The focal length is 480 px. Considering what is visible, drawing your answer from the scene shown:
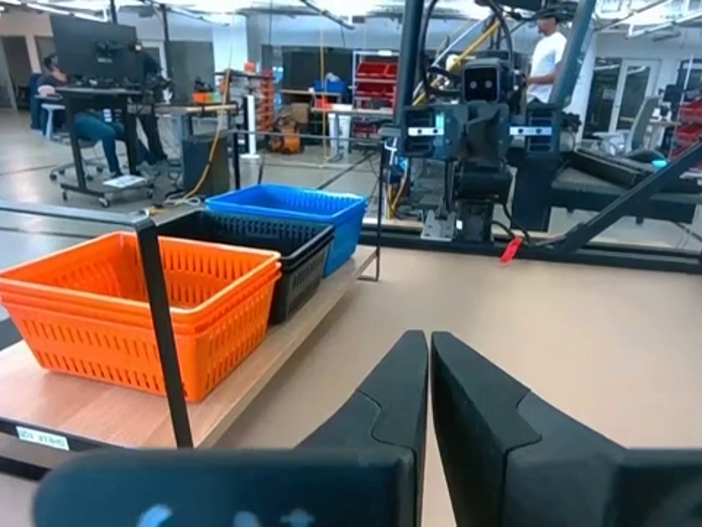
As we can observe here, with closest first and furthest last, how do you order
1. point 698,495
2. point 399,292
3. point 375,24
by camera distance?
1. point 698,495
2. point 399,292
3. point 375,24

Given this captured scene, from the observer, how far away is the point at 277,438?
29.8cm

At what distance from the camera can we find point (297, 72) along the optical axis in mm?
3436

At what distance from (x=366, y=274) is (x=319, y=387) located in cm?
18.5

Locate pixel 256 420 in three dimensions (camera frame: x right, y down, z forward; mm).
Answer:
(-61, 103, 313)

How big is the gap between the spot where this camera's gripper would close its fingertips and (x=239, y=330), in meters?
0.258

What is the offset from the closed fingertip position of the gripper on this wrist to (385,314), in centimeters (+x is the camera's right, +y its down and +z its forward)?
(1.3, 2.6, 31.7)

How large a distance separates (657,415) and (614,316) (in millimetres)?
132

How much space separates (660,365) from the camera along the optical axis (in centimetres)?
35.7

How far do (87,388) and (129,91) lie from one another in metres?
3.270

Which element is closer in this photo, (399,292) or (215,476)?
(215,476)

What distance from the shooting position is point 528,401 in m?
0.069

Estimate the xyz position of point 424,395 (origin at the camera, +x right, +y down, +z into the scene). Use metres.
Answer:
(0.012, 0.021, 0.073)

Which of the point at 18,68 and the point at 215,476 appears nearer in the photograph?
the point at 215,476

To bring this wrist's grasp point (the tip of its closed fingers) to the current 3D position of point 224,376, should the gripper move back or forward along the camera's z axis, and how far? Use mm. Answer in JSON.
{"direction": "forward", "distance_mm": 233}

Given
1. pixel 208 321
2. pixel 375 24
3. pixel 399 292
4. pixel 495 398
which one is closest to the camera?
pixel 495 398

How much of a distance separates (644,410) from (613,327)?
0.359ft

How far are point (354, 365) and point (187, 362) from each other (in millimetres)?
120

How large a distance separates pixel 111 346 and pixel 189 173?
309.9 cm

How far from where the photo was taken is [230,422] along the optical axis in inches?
12.30

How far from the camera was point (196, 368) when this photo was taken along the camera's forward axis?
1.018 feet

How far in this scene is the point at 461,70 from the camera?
0.509 m

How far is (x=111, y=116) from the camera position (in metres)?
3.281

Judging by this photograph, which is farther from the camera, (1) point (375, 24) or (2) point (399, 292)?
(1) point (375, 24)

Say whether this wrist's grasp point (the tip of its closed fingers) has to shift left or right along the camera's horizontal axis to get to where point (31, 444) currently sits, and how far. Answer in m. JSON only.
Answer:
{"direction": "left", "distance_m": 0.214}

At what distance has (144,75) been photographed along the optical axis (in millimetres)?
3262

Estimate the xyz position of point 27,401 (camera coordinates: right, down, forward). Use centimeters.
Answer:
(-21.3, 9.1, 32.5)
